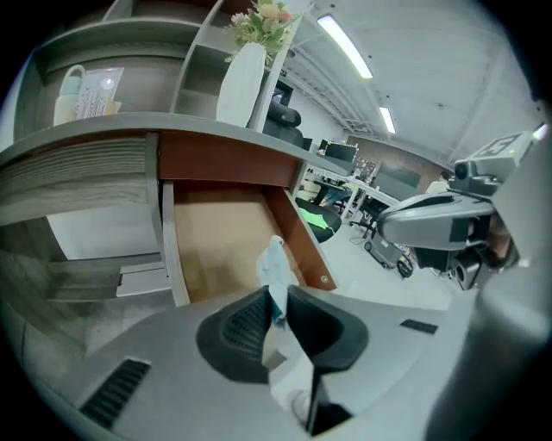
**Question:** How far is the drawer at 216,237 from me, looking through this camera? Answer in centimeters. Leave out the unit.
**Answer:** 17.7

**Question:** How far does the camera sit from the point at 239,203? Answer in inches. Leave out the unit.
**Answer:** 9.2

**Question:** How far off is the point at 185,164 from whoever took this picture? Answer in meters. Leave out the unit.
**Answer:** 0.120

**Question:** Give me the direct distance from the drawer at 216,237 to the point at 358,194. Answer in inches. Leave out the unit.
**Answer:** 104.4

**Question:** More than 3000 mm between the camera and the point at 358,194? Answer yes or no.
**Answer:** no

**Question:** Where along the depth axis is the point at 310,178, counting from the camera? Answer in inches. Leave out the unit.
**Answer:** 103.2

